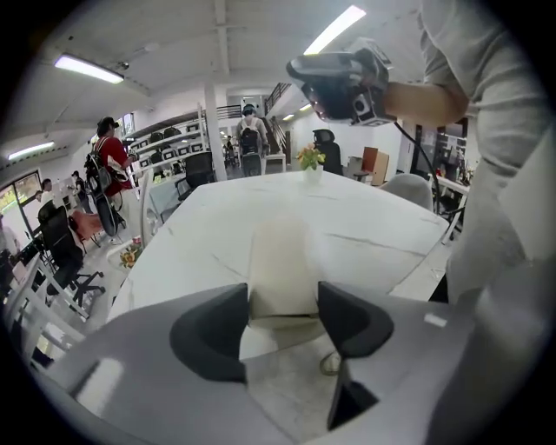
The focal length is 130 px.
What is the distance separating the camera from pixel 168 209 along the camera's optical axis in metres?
2.013

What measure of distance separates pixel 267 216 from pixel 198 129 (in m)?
3.084

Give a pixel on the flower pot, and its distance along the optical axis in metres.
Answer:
[310,160], 0.446 metres

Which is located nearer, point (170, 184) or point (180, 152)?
point (170, 184)

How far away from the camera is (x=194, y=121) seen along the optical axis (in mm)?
2026

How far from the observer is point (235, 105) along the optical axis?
19.958ft

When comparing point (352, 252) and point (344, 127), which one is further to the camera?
point (344, 127)

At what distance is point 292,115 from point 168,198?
20.794 feet

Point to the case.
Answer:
(282,252)

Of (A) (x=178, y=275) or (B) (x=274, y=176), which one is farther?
(B) (x=274, y=176)

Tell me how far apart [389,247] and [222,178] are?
3523mm

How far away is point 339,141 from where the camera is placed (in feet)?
12.203

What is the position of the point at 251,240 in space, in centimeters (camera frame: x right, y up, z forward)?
(-5.1, -3.3, 21.5)

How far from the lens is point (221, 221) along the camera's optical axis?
27.8cm

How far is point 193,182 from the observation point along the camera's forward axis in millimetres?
1874

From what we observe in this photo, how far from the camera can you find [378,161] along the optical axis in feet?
8.168

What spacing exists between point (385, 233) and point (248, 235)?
0.253 m

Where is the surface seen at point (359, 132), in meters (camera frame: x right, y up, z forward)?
(2.259, 2.575, 3.030)

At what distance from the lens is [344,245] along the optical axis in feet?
0.626
